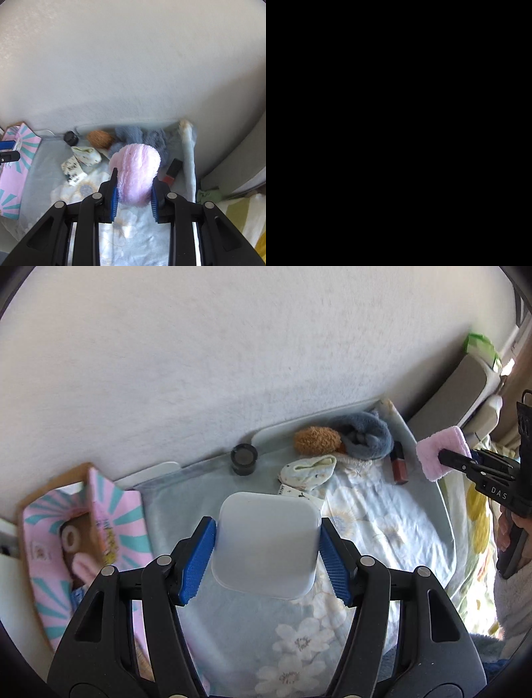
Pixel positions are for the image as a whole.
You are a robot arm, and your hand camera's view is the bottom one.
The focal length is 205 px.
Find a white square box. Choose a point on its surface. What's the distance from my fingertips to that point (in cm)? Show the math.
Where the fingertips would meet: at (264, 536), depth ≈ 13.1 cm
White square box: at (268, 543), depth ≈ 10.8 cm
Ahead = object depth - fingertip depth = 10.8 - 13.1 = -2.3 cm
Right of the fingertips ≈ 0.2 cm
Down from the fingertips ≈ -0.2 cm
Straight-line distance = √(ahead² + right² + down²) = √((-2.3)² + 0.2² + (-0.2)²) = 2.3 cm
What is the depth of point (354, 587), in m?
0.07
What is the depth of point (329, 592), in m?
0.22
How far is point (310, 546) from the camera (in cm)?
10.5
